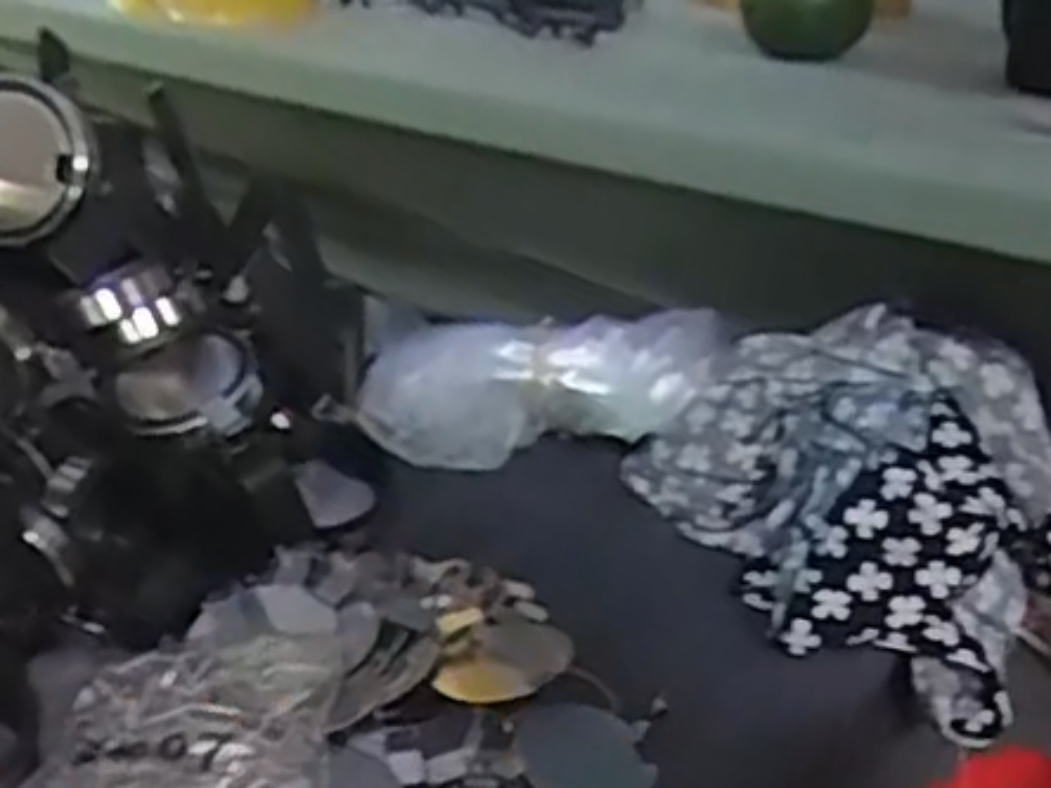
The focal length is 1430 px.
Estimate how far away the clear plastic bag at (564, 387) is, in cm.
73.7
